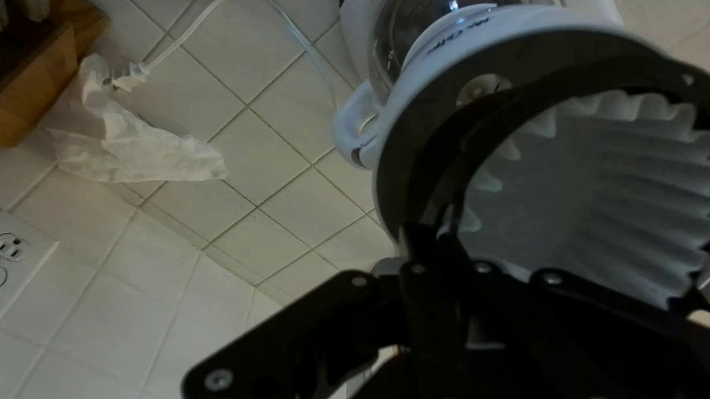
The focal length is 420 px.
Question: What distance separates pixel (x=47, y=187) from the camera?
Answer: Along the camera's viewing axis, pixel (x=47, y=187) is 51.7 centimeters out.

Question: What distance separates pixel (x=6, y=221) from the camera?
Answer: Along the camera's viewing axis, pixel (x=6, y=221) is 46.3 centimeters out.

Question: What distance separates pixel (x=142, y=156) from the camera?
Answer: Along the camera's viewing axis, pixel (x=142, y=156) is 51.3 centimeters out.

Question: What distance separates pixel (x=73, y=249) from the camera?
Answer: Along the camera's viewing axis, pixel (x=73, y=249) is 50.5 centimeters out.

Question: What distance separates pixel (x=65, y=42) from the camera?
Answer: Along the camera's viewing axis, pixel (x=65, y=42) is 33.0 centimeters out.

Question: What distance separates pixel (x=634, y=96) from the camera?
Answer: Along the camera's viewing axis, pixel (x=634, y=96) is 14.5 centimeters out.

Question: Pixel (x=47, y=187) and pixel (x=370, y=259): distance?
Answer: distance from pixel (x=47, y=187) to pixel (x=370, y=259) is roughly 44.5 centimeters

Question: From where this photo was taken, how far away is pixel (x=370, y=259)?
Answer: The distance from the camera to pixel (x=370, y=259) is 67.1 centimeters.

